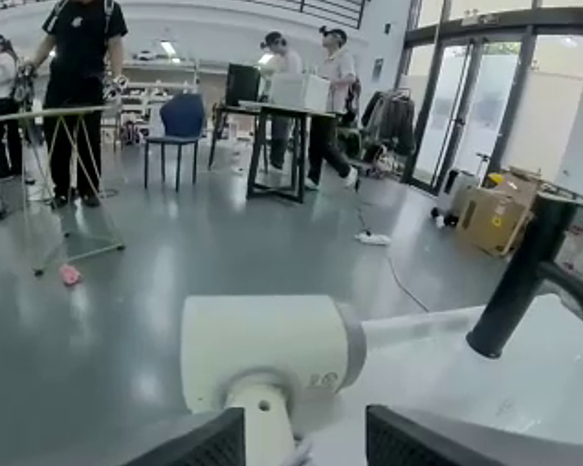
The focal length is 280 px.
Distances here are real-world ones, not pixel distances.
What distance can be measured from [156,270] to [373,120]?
423.5 cm

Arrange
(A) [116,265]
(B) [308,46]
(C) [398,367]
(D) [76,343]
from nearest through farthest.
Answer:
(C) [398,367] < (D) [76,343] < (A) [116,265] < (B) [308,46]

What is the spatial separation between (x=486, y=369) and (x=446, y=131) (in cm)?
420.7

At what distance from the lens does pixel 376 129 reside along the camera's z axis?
165.10 inches

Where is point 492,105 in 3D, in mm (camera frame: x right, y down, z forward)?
(2448, -1672, 2880)

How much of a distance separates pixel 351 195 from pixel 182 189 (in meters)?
1.634

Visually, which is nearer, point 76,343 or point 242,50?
point 76,343

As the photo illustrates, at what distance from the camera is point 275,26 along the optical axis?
4.608 m

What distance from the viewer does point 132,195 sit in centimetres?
194.0

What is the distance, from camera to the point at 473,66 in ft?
10.057

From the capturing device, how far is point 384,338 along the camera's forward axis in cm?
24.1

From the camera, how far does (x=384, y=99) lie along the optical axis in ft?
13.287

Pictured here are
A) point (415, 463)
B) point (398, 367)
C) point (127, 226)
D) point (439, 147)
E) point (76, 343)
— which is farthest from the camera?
point (439, 147)

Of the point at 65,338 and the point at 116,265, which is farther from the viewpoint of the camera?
the point at 116,265

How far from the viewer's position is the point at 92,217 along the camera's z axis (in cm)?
150.7

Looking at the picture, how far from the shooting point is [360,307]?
1086mm

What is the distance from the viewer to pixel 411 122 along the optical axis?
13.007ft

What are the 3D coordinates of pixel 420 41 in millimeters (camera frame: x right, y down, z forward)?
(2037, -3201, 3891)

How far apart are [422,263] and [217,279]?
1218 mm

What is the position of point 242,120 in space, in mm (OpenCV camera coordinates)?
(-1043, -2439, 5830)

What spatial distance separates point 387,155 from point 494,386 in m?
4.447

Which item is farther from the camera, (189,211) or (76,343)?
(189,211)

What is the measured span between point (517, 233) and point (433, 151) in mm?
2240
